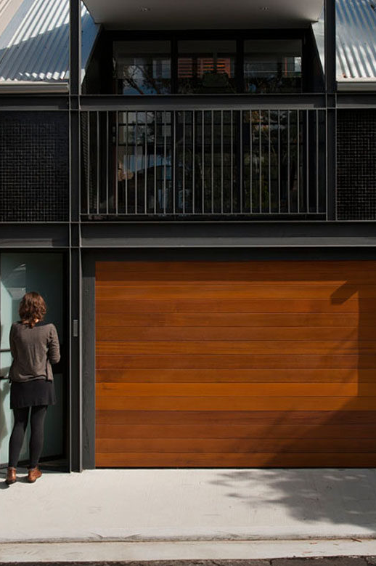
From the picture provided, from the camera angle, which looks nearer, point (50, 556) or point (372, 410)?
point (50, 556)

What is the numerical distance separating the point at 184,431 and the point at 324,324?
175cm

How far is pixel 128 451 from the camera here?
23.9 feet

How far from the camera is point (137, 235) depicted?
717 cm

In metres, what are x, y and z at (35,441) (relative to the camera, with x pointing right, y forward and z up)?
(-1.42, 6.88, -1.47)

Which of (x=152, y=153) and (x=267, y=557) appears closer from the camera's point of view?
(x=267, y=557)

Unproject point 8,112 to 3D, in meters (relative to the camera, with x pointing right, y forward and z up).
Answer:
(-1.79, 7.15, 1.69)

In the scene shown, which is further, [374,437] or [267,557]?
[374,437]

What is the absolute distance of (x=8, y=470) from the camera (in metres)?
6.80

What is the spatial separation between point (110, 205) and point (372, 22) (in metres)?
3.87

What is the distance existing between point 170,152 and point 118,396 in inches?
101

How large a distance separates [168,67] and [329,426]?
454 cm

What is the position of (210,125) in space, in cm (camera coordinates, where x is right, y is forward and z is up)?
(24, 765, 169)

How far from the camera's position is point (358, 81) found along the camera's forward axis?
6981mm

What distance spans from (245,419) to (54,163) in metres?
3.17

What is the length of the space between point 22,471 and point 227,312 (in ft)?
8.30

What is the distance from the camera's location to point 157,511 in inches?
241

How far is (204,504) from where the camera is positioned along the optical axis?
628 centimetres

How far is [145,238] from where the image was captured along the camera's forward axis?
23.5ft

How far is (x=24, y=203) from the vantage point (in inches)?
283

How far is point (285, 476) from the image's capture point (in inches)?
274
